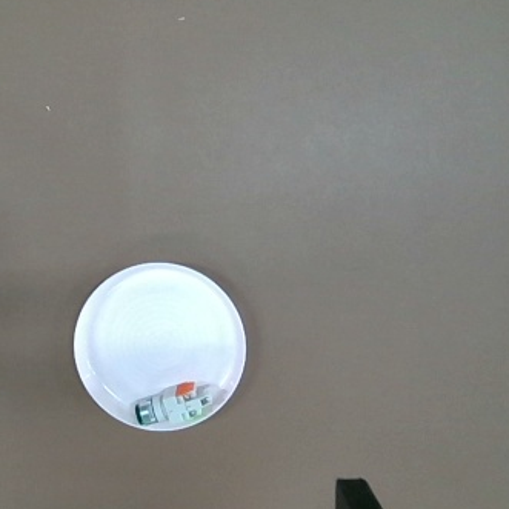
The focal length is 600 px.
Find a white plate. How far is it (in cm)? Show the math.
Pixel: (153, 319)
Endpoints: (76, 358), (242, 326)
Span in the image = √((242 - 76)² + (358 - 326)²) = 169 px
Physical span ≈ 18.3 cm
Distance from the camera = focal length × physical span / span in the image = 600 × 18.3 / 169 = 65.0 cm
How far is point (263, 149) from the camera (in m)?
0.624
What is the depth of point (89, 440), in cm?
67.4
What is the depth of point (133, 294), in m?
0.642
